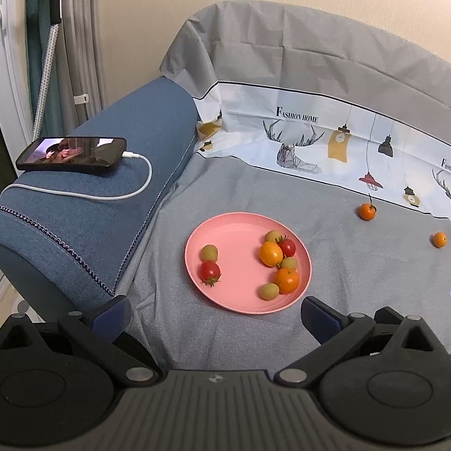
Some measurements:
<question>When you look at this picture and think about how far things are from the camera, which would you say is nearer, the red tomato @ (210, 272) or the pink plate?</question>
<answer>The red tomato</answer>
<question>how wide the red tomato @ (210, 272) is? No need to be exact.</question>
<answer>0.03 meters</answer>
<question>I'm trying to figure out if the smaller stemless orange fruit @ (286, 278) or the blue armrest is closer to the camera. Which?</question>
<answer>The blue armrest</answer>
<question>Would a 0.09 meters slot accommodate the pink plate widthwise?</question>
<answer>No</answer>
